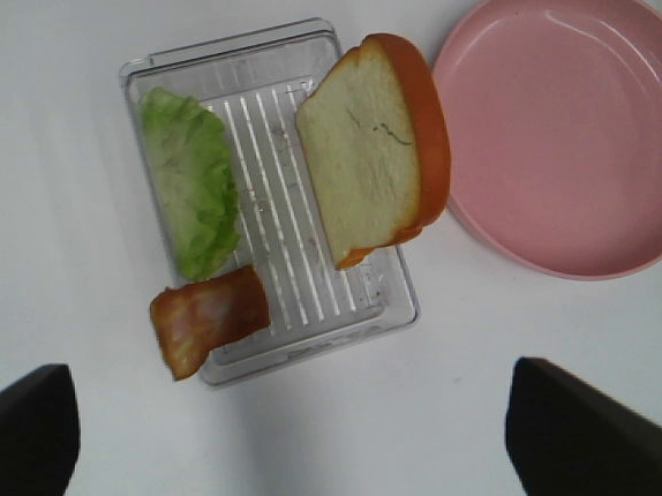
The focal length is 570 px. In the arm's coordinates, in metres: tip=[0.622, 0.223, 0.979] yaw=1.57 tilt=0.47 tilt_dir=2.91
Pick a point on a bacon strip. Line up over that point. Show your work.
Bacon strip: pixel (197, 317)
Spot straight below the gripper: (238, 334)
Error right in the picture ≈ -0.025 m
Error up in the picture ≈ 0.011 m
Picture right, in the arm's axes = (cos(yaw), sin(yaw)) = (cos(1.57), sin(1.57)) = (0.001, 1.000)
Picture up, in the arm's axes = (-sin(yaw), cos(yaw)) = (-1.000, 0.001)
Move = error right · picture right + error up · picture up = -0.025 · (0.001, 1.000) + 0.011 · (-1.000, 0.001) = (-0.011, -0.025) m
Target = tip + move = (0.622, 0.223) + (-0.011, -0.025) = (0.611, 0.198) m
Distance to move = √((-0.011)² + (-0.025)²) = 0.027 m
Lined up already (within 0.02 m)? 0.027 ≥ 0.02, so no
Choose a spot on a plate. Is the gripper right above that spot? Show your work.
Plate: pixel (551, 83)
Spot straight below the gripper: (238, 334)
Error right in the picture ≈ 0.222 m
Error up in the picture ≈ 0.181 m
Picture right, in the arm's axes = (cos(yaw), sin(yaw)) = (cos(1.57), sin(1.57)) = (0.001, 1.000)
Picture up, in the arm's axes = (-sin(yaw), cos(yaw)) = (-1.000, 0.001)
Move = error right · picture right + error up · picture up = 0.222 · (0.001, 1.000) + 0.181 · (-1.000, 0.001) = (-0.181, 0.222) m
Target = tip + move = (0.622, 0.223) + (-0.181, 0.222) = (0.441, 0.445) m
Distance to move = √((-0.181)² + 0.222²) = 0.286 m
Lined up (within 0.02 m)? 0.286 ≥ 0.02, so no
